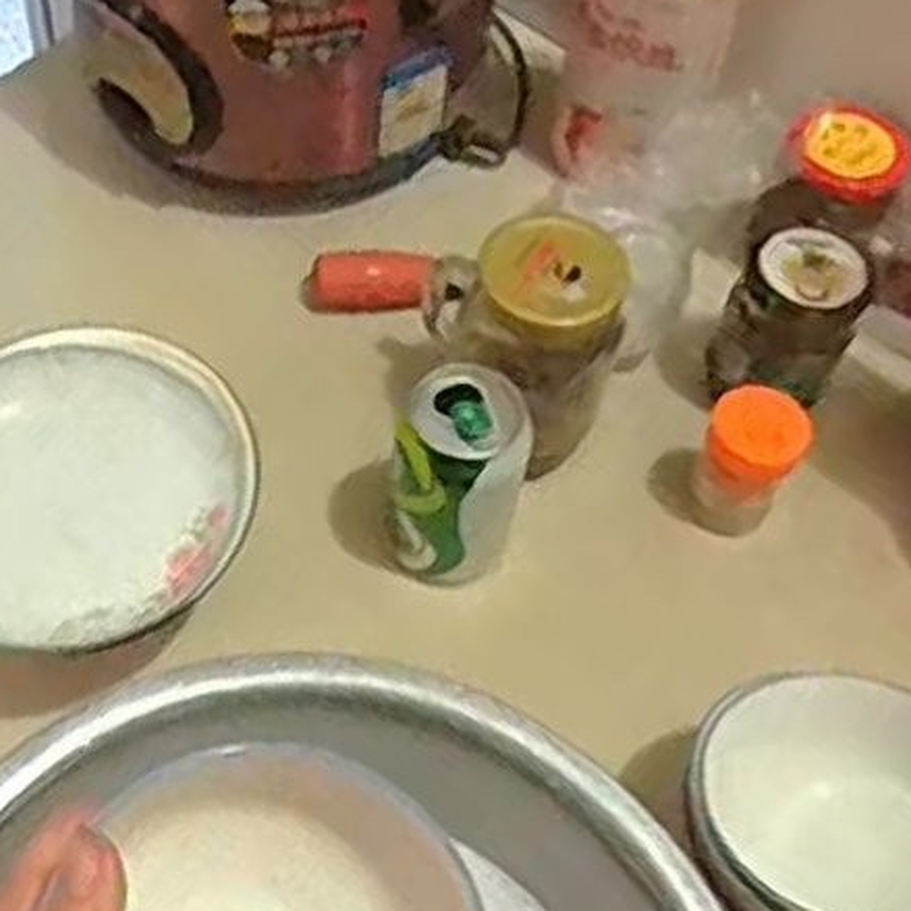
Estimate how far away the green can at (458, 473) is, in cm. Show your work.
Endpoints: (477, 364), (442, 586)
True span ≈ 11.3 cm
Apparent span = √((477 - 442)² + (586 - 364)²) = 225 px
Focal length ≈ 1410 px
Distance from the camera = focal length · true span / apparent span = 1410 · 11.3 / 225 = 70.8 cm
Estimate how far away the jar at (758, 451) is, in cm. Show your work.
Endpoints: (786, 394), (699, 525)
True span ≈ 8.1 cm
Apparent span = √((786 - 699)² + (525 - 394)²) = 157 px
Distance from the camera = focal length · true span / apparent span = 1410 · 8.1 / 157 = 72.7 cm
